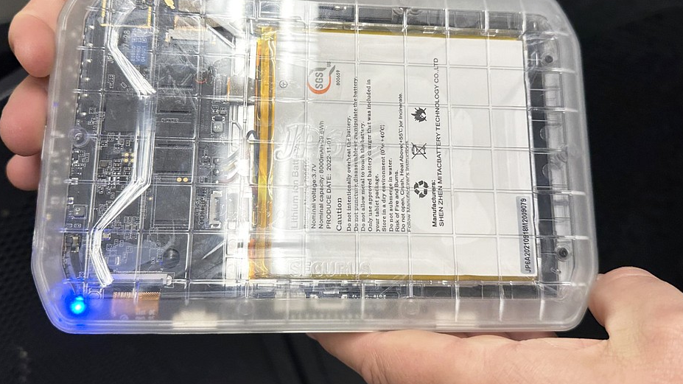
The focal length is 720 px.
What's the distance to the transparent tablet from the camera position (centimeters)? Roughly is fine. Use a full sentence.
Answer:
The distance from the camera to the transparent tablet is 29 centimeters.
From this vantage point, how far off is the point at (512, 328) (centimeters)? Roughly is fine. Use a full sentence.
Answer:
The photo places the point at (512, 328) at a depth of 28 centimeters.
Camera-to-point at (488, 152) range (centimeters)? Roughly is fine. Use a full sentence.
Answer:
The photo places the point at (488, 152) at a depth of 29 centimeters.
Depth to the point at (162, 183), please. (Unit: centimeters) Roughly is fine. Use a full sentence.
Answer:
Measured from the camera, the point at (162, 183) is 28 centimeters away.
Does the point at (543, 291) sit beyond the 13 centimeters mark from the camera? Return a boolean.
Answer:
True
